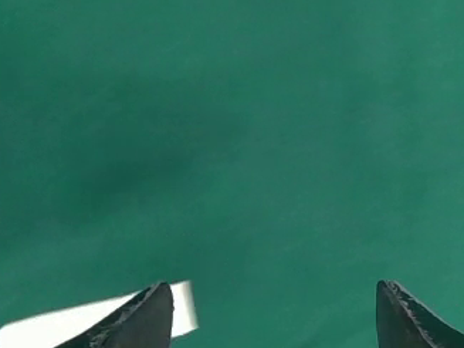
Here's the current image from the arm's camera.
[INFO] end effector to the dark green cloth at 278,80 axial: 9.9 cm.
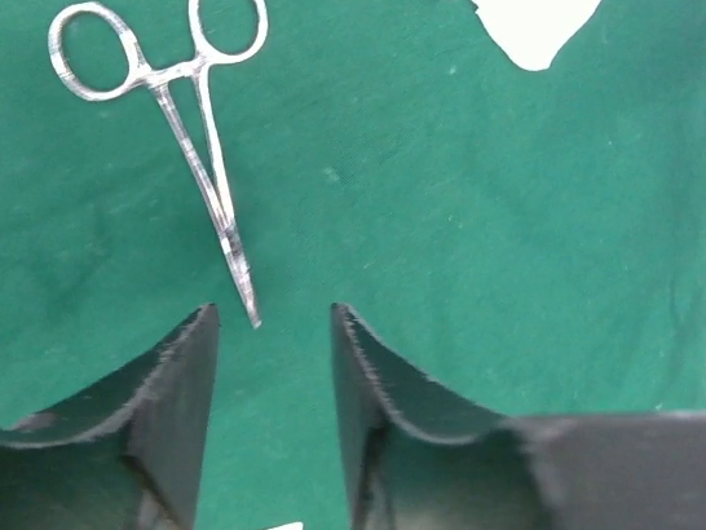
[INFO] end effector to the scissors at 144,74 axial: 6.2 cm.
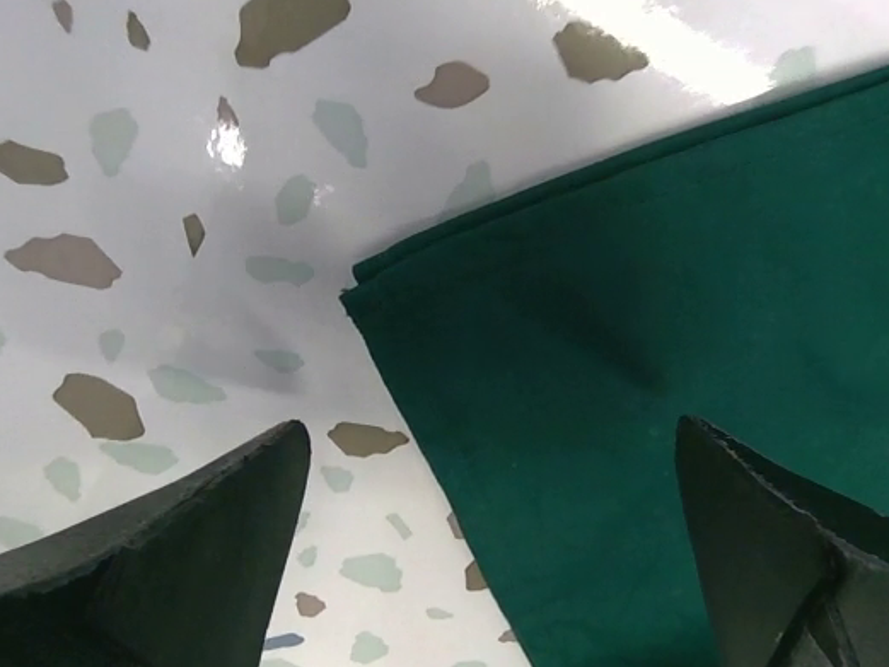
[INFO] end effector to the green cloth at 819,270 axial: 3.3 cm.
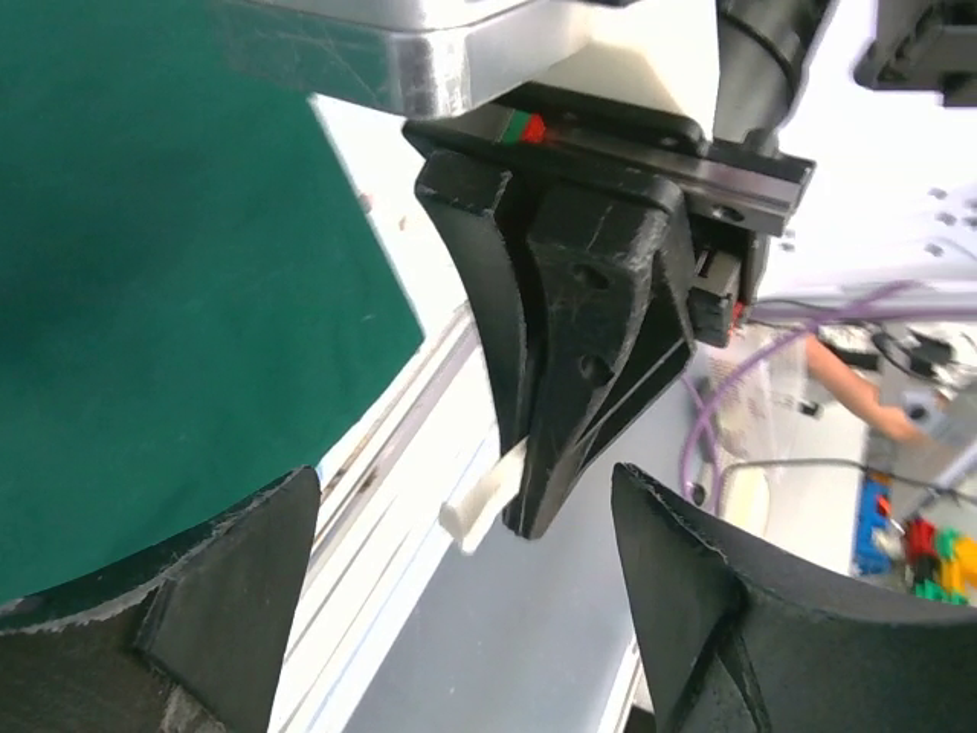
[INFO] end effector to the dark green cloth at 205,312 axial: 13.1 cm.
